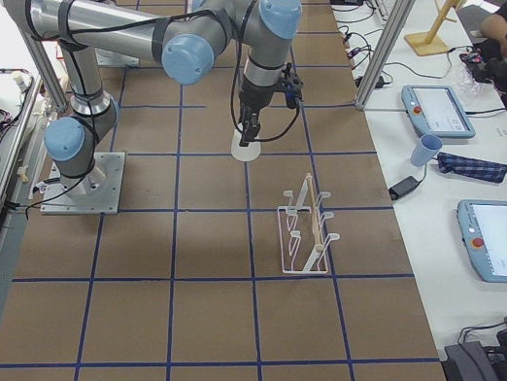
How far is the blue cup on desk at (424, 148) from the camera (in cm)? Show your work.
Physical size ~ 11.3 cm
Endpoints: (412, 160), (435, 137)
Size in pixels = sqrt((435 - 412)**2 + (160 - 137)**2) = 33 px
Focal length ~ 360 px
Distance from the camera = focal length * physical size / size in pixels = 360 * 11.3 / 33 = 123.3 cm
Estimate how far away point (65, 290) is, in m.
1.051
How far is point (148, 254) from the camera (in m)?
1.109
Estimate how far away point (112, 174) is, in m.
1.237
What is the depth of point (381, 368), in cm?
93.4
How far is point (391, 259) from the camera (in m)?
1.087
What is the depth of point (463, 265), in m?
1.156
